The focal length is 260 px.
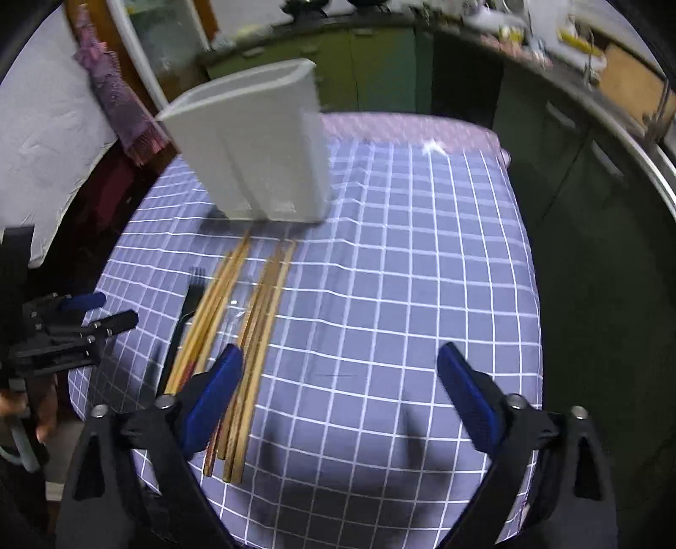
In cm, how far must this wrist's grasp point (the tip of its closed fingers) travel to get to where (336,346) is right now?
8.2

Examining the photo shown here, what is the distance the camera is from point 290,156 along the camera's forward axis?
0.636 ft

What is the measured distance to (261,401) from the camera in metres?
0.194

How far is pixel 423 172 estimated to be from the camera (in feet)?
0.959

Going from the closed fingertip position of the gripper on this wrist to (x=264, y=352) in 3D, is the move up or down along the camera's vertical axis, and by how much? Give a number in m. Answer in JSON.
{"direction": "down", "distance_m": 0.027}

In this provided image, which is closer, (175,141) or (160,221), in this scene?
(175,141)

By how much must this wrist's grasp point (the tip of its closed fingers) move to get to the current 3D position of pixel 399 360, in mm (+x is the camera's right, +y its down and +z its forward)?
(50, 28, 66)

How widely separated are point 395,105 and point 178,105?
5.671ft

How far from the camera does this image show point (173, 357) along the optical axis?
0.222 meters

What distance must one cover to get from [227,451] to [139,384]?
5.37 inches

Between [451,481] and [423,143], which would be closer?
[451,481]

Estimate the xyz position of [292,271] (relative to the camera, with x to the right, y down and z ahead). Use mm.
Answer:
(-42, -7, 249)

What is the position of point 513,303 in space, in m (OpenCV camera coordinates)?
(0.163, 0.022, 0.199)

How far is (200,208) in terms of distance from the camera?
1.059ft

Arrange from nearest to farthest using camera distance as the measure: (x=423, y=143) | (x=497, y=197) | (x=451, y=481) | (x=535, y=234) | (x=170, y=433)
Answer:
(x=170, y=433), (x=451, y=481), (x=497, y=197), (x=423, y=143), (x=535, y=234)

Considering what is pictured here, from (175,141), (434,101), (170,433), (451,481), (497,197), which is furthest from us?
(434,101)

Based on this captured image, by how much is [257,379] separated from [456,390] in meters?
0.167

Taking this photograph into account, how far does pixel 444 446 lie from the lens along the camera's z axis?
156 mm

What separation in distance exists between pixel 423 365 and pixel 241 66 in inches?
68.72

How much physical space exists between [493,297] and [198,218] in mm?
360

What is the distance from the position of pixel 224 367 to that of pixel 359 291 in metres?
0.156

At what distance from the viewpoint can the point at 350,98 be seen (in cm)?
140.6

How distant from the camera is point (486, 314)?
0.657 ft

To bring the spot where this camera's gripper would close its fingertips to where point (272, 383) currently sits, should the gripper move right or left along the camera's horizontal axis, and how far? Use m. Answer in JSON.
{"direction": "left", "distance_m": 0.054}

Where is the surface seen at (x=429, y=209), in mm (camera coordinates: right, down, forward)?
(101, -76, 263)

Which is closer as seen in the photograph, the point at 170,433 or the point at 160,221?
the point at 170,433

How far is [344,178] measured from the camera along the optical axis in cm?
30.1
